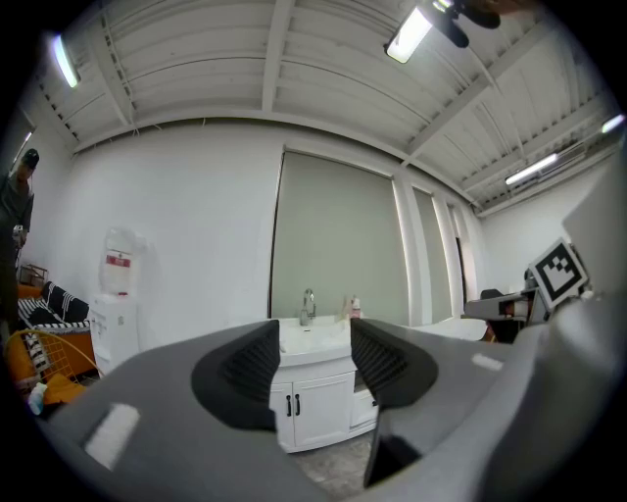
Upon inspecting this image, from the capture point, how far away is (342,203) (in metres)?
1.536

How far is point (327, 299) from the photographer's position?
1.233 m

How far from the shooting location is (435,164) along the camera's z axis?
1.898 metres

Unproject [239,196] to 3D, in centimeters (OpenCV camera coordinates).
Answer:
(-63.7, -41.7, 106.7)

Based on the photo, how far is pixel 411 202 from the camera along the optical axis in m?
1.721

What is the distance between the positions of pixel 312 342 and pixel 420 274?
4.603ft

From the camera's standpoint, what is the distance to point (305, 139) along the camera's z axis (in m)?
1.414

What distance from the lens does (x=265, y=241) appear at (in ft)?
3.435

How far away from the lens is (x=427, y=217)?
6.661 feet

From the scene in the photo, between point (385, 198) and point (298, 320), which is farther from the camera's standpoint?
point (385, 198)

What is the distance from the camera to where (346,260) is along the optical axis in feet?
4.540

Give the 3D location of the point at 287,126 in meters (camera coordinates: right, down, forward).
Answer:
(-0.360, -1.413, 1.406)

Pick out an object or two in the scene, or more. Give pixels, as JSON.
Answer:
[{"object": "vanity", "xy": [313, 412]}]

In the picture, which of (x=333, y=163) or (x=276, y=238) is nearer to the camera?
(x=276, y=238)

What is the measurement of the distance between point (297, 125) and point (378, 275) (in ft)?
6.484

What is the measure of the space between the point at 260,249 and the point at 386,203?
1.619m

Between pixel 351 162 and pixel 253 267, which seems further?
pixel 351 162

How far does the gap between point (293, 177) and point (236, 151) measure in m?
0.628
